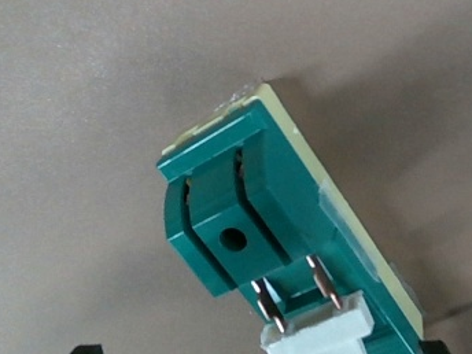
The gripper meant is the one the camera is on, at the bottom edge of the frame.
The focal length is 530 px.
Relative to the jaws and in their own frame, the switch @ x=254, y=213 is 2 mm left, 44 mm up and 1 mm forward.
